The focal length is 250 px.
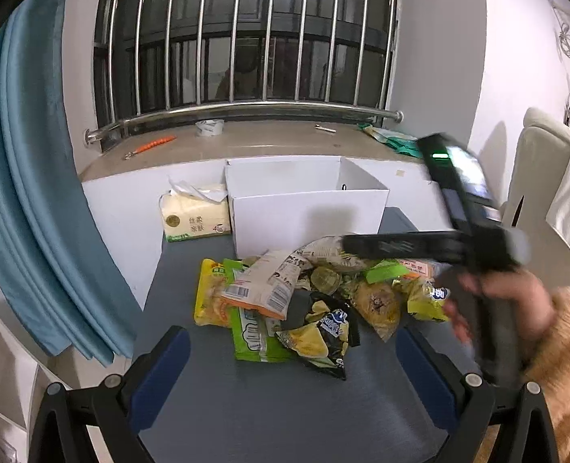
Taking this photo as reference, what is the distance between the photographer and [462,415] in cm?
4.3

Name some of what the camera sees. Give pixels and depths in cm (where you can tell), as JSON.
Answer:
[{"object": "grey table", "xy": [283, 412], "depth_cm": 22.1}, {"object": "tissue pack", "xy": [194, 218], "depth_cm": 45.1}, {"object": "blue curtain", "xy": [37, 202]}]

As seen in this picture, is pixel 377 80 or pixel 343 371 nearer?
pixel 343 371

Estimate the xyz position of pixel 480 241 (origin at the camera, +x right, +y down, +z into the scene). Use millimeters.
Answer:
(130, 4, 128)

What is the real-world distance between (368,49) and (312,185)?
2.752ft

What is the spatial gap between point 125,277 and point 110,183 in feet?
1.069

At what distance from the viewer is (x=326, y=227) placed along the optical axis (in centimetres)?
44.5

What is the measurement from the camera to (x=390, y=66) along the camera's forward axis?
0.923 m

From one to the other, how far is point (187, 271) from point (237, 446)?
29.2 cm

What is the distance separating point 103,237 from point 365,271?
2.236 feet

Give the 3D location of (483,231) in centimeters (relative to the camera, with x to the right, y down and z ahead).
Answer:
(13.1, -0.3, 12.6)

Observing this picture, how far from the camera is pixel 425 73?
2.436 feet

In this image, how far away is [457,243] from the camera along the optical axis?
5.57 inches

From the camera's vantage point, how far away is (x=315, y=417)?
0.216 meters

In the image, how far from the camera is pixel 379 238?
0.620 ft

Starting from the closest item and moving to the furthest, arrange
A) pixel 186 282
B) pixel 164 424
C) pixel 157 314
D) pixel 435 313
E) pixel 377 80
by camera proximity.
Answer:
pixel 164 424 < pixel 435 313 < pixel 157 314 < pixel 186 282 < pixel 377 80

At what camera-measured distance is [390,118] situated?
1048 mm

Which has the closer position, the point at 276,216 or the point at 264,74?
the point at 276,216
